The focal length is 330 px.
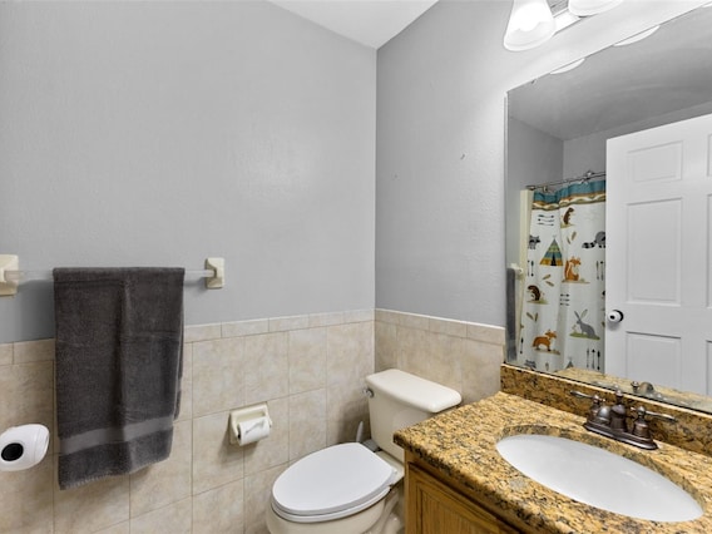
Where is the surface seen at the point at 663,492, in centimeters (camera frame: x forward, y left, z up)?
(75, -69, -51)

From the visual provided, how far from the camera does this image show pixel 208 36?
134 centimetres

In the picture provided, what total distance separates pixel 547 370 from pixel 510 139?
828 millimetres

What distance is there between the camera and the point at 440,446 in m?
0.85

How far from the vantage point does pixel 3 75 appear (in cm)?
100

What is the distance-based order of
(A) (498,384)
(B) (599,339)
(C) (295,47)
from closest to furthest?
(B) (599,339) → (A) (498,384) → (C) (295,47)

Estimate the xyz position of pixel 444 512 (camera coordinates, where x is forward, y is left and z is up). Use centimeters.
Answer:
(83, -22, -61)

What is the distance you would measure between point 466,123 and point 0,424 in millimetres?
1872

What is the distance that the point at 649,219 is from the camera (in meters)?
0.91

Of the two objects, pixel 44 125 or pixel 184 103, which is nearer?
pixel 44 125

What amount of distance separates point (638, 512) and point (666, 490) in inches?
3.2

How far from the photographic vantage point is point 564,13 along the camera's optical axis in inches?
41.9

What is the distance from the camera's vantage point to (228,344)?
1371 mm

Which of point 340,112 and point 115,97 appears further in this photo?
point 340,112

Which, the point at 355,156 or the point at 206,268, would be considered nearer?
the point at 206,268

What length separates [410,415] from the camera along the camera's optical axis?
1.35 meters

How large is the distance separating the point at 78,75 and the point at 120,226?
50 centimetres

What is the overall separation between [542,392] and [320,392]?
96 cm

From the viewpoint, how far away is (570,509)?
2.07 ft

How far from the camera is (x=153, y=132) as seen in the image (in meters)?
1.23

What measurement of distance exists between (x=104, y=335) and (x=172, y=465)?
56cm

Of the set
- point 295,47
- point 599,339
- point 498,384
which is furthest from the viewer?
point 295,47

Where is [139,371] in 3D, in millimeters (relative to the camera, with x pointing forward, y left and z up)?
(1124, 720, -349)
